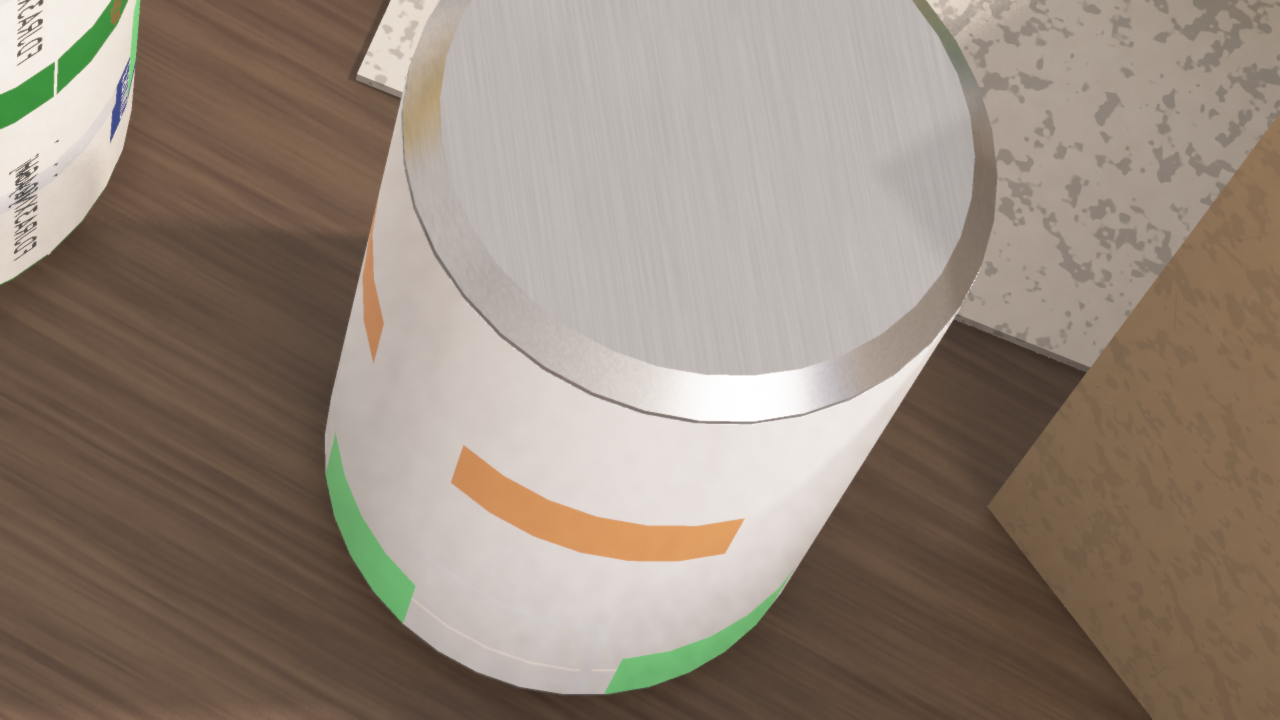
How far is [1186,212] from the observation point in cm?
52.9

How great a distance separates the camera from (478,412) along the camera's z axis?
40.2 centimetres

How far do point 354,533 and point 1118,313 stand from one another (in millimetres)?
132

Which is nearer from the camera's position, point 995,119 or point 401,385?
point 401,385

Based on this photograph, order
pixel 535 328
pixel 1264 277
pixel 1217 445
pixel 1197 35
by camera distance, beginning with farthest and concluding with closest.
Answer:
pixel 1197 35, pixel 1217 445, pixel 1264 277, pixel 535 328

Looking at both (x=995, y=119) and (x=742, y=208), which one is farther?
(x=995, y=119)

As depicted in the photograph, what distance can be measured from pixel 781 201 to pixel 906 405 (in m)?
0.12

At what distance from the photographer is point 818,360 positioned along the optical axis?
0.38 meters

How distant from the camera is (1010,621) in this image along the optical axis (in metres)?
0.49

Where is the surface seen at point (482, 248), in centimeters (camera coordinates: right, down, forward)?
(-1.8, -1.3, 38.2)

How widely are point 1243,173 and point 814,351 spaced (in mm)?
60

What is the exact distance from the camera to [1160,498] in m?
0.46

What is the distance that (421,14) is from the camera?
518 mm

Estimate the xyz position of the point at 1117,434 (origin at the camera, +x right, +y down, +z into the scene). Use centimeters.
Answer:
(6.7, 1.0, 45.7)

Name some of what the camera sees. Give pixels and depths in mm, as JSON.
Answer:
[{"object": "can", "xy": [643, 316], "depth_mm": 382}]

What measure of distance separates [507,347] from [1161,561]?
0.12 metres

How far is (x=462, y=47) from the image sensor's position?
39.2 cm

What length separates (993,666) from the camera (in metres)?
0.49
